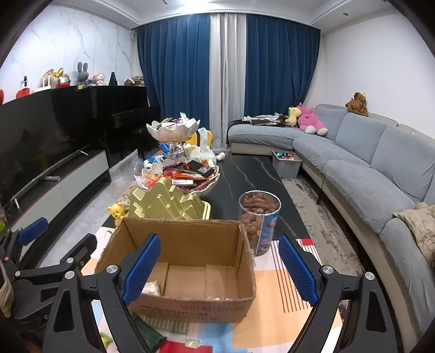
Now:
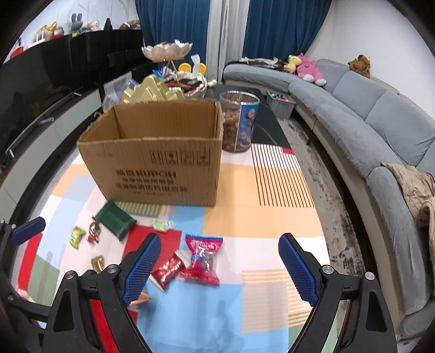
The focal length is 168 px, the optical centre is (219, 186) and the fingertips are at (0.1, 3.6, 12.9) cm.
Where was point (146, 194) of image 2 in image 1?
[174, 317]
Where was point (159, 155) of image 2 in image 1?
[191, 307]
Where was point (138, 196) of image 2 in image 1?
[165, 317]
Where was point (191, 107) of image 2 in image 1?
[212, 230]
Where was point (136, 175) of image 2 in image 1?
[165, 311]
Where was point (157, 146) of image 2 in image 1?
[189, 303]
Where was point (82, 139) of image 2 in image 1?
[96, 270]
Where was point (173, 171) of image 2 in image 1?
[204, 313]
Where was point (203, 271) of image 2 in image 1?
out of view
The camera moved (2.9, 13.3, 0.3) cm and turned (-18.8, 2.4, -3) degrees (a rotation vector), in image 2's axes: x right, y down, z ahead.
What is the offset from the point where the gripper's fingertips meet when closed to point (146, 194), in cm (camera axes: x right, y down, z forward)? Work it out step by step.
In image 1: (174, 317)
Lens distortion: too large to triangulate
Estimated depth ~ 27.9 cm
Right of the camera ~ -13.1 cm
Down from the camera ~ 1.3 cm
Offset = (right, down, depth) - fingertips = (-13.1, 1.3, 27.9) - (0.1, 3.6, 12.9) = (-13.2, -2.3, 15.0) cm
Would the fingertips close on that exact spot? no
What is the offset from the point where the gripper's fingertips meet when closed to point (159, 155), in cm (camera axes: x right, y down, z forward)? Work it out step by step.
In image 1: (191, 307)
Lens distortion: too large to triangulate
Estimated depth ~ 21.1 cm
Right of the camera ~ -8.1 cm
Down from the camera ~ -4.2 cm
Offset = (right, down, depth) - fingertips = (-8.1, -4.2, 21.1) - (0.1, 3.6, 12.9) = (-8.2, -7.8, 8.2) cm
Would the fingertips close on that exact spot? no
